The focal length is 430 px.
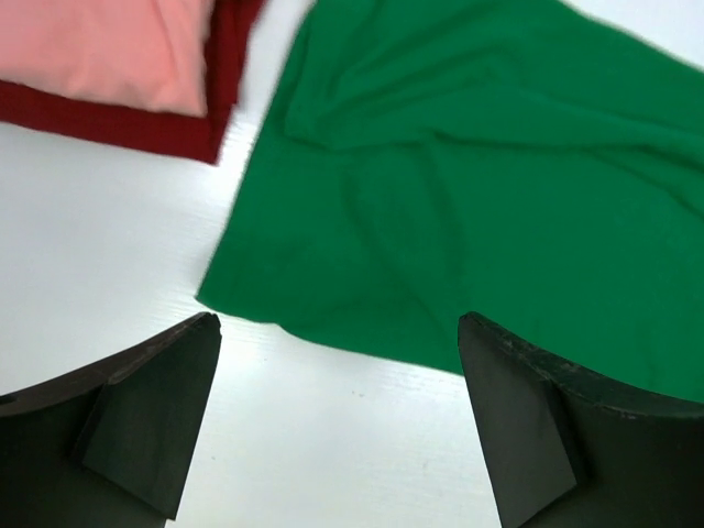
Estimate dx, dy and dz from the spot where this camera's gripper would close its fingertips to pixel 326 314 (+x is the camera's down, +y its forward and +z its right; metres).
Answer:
(0.016, 0.164, -0.015)

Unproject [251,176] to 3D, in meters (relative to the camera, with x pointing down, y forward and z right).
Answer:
(-0.064, 0.295, -0.071)

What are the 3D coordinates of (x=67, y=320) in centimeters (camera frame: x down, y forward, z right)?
(3.6, 30.6, -20.7)

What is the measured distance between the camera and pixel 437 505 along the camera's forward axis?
352 mm

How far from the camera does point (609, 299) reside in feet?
1.068

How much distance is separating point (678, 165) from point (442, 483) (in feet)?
0.985

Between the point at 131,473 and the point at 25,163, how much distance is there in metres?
0.284

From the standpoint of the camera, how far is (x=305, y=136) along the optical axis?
0.283 metres

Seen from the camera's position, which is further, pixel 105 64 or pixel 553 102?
pixel 553 102

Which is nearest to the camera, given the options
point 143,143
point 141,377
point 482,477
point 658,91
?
point 141,377

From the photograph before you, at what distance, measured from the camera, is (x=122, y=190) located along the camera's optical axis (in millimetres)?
293

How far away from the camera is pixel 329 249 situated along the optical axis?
0.307 meters

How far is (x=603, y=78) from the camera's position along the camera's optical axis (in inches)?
11.63

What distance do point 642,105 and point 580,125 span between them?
5.3 centimetres

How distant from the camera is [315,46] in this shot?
0.904ft

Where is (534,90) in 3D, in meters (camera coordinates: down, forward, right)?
(-0.123, 0.293, 0.123)

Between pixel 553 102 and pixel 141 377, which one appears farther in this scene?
pixel 553 102

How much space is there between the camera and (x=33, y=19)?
0.230 m

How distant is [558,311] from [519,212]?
8.2 centimetres

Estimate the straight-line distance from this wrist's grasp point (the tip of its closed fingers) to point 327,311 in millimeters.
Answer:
165

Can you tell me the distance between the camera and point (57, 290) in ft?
0.991

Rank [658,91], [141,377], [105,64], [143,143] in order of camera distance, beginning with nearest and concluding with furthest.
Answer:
[141,377]
[105,64]
[143,143]
[658,91]

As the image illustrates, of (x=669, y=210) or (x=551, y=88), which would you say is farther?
(x=669, y=210)

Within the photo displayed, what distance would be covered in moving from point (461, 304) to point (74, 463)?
0.897 feet

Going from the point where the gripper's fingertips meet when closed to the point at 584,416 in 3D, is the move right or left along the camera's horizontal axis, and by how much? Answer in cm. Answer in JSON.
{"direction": "right", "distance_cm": 4.3}

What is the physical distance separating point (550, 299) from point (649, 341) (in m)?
0.090

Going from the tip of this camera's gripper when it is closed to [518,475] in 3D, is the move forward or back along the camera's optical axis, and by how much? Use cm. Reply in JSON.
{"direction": "back", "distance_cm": 5.2}
